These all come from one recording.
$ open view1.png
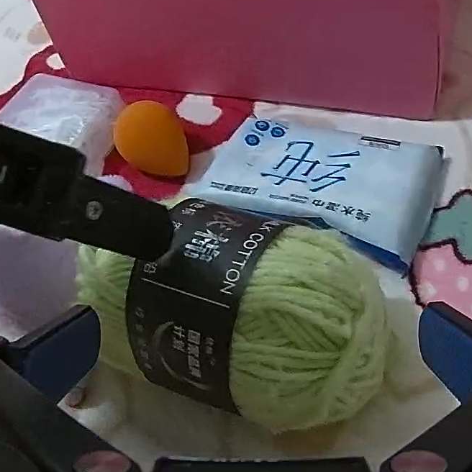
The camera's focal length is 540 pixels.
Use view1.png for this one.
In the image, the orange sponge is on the left.
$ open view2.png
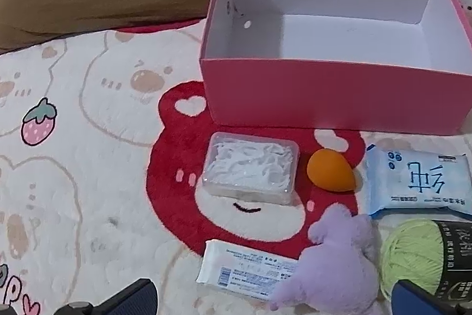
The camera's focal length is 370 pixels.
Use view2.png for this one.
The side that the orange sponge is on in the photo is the right.
